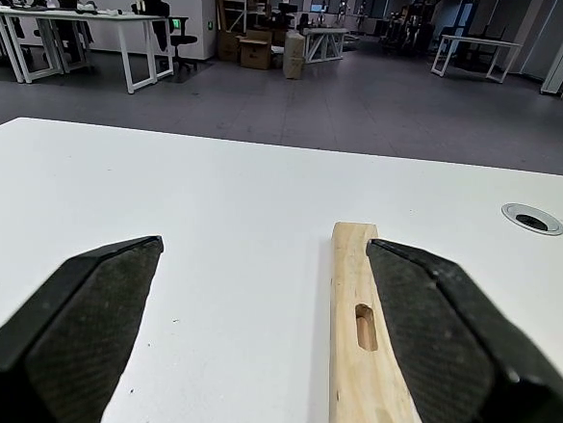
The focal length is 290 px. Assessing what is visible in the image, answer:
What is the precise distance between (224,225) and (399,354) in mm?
211

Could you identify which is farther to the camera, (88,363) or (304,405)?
(304,405)

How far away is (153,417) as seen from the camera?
0.450ft

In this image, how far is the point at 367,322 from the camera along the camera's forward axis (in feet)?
0.567

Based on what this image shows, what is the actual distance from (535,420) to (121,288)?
8.7 centimetres

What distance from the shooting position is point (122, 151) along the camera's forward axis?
37.6cm

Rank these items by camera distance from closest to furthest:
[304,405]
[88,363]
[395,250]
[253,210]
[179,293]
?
[88,363] → [395,250] → [304,405] → [179,293] → [253,210]

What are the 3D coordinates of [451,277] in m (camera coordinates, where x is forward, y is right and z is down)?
(0.064, 0.037, 0.014)

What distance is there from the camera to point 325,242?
26.0 centimetres

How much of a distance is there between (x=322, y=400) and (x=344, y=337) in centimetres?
3.5

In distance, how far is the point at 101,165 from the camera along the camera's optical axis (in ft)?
1.126

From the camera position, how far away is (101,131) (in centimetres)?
42.3

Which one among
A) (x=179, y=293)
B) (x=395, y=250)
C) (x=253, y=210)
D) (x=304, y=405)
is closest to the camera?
(x=395, y=250)

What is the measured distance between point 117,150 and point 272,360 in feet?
1.111

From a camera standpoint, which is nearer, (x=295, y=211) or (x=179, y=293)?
(x=179, y=293)

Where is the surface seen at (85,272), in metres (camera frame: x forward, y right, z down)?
(0.063, -0.044, 0.014)

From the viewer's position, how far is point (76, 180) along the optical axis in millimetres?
311

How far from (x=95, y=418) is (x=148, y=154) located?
14.16 inches

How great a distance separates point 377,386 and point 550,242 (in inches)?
10.61

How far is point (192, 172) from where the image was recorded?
0.345 meters

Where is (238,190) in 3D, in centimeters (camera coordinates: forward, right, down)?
(32.2, -4.8, -2.3)

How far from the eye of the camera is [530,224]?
314mm

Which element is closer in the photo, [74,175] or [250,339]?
[250,339]
